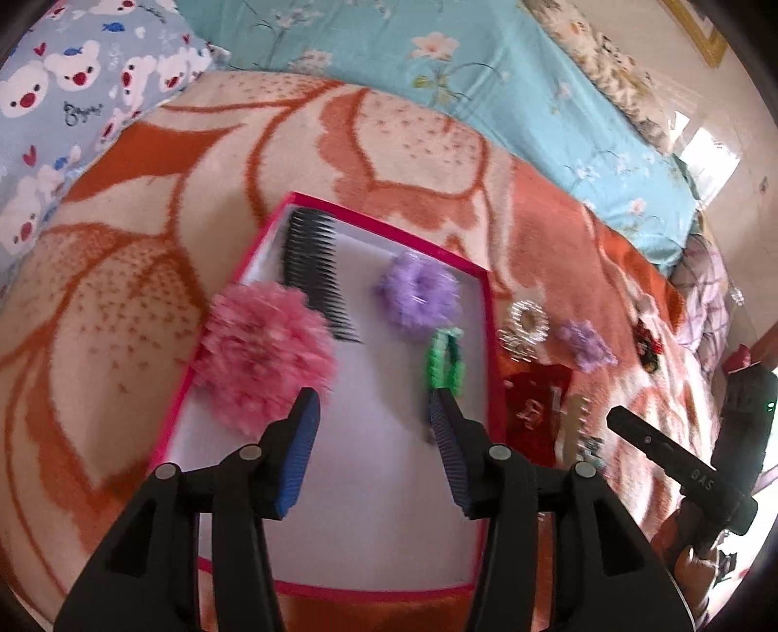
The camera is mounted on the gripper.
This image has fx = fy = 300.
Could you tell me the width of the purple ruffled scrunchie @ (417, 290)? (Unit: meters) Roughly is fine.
0.07 m wide.
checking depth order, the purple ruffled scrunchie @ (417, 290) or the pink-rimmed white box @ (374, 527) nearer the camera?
The pink-rimmed white box is closest.
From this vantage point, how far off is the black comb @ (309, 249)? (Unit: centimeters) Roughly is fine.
Somewhere near 24 cm.
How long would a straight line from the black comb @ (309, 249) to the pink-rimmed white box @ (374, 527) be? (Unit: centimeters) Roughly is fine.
approx 21 cm
